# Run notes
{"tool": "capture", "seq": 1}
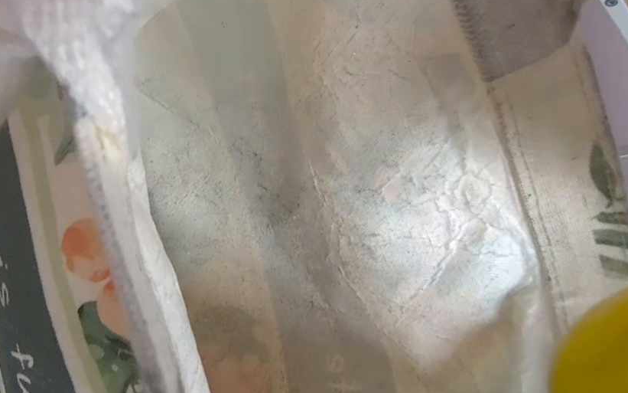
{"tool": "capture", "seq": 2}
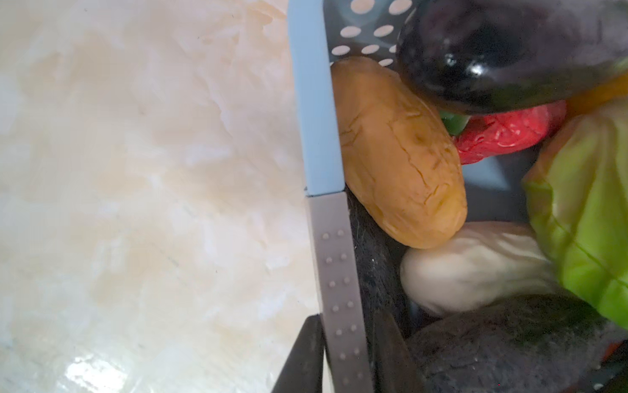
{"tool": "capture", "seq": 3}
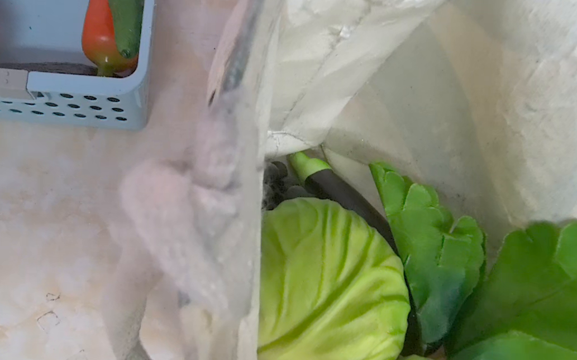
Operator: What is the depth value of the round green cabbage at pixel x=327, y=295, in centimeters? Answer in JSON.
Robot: {"answer_cm": 17.6}
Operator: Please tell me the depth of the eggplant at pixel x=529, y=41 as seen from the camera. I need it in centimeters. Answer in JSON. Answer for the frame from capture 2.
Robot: {"answer_cm": 7.2}
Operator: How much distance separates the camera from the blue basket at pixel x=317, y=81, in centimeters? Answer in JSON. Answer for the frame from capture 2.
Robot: {"answer_cm": 7.6}
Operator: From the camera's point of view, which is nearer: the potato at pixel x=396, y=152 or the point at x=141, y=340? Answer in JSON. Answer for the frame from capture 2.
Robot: {"answer": "potato at pixel x=396, y=152"}
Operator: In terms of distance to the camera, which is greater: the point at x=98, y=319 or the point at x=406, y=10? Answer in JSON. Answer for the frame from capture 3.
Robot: {"answer": "point at x=98, y=319"}
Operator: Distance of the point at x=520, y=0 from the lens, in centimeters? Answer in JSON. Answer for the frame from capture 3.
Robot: {"answer_cm": 14.8}
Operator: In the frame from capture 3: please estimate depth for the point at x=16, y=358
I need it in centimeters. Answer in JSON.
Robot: {"answer_cm": 22.2}
